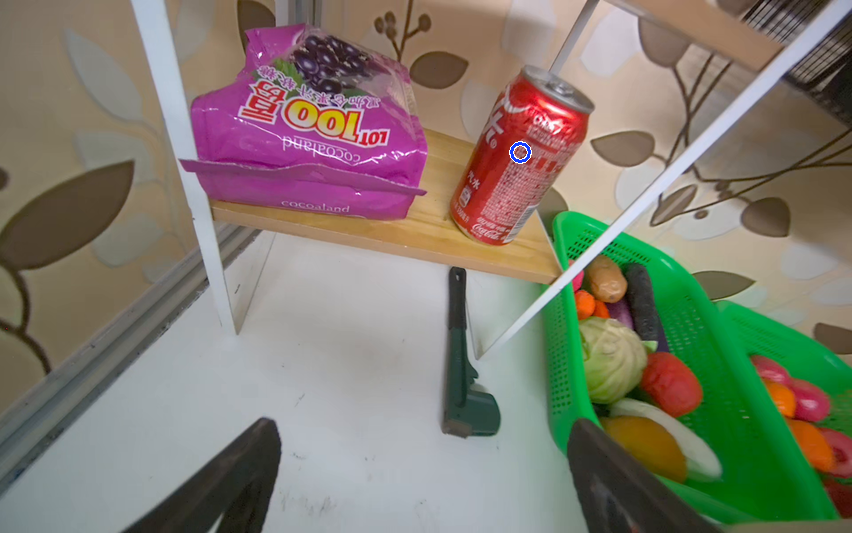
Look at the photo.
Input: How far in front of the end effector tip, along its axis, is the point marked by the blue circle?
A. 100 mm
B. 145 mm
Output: B
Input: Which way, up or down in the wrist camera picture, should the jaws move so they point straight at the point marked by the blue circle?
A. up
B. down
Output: A
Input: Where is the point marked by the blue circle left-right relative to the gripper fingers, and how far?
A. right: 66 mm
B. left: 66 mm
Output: A
